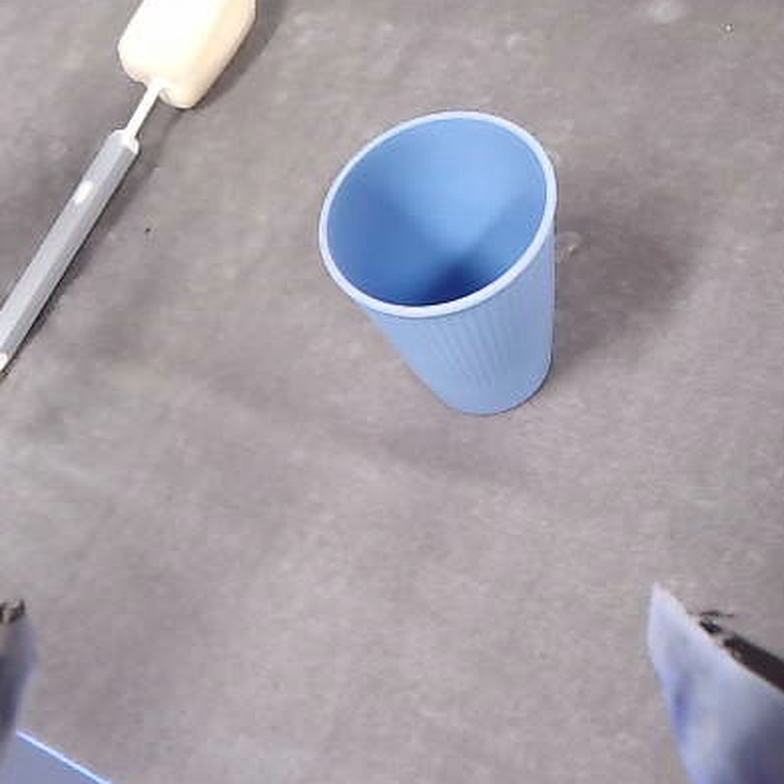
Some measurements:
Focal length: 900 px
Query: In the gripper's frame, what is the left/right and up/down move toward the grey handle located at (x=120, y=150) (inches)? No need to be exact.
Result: Left: 5 in; up: 2 in
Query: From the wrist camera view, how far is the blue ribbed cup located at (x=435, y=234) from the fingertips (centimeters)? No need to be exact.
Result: About 25 cm
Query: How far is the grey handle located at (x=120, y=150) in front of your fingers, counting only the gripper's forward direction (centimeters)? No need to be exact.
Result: About 41 cm
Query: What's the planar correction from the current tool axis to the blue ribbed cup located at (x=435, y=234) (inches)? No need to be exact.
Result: Right: 1 in; up: 1 in
